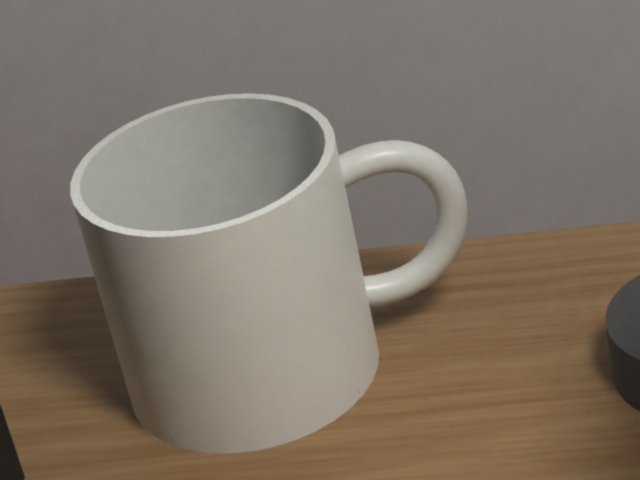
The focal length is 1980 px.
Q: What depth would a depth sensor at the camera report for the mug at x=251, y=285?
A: 22.8 inches.
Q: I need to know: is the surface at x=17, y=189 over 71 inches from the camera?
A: Nope.
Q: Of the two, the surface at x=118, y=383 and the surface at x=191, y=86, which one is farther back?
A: The surface at x=191, y=86.
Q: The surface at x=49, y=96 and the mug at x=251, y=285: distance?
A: 18.1 inches.
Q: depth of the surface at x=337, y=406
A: 24.1 inches.
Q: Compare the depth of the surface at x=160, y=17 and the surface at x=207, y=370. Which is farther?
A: The surface at x=160, y=17.
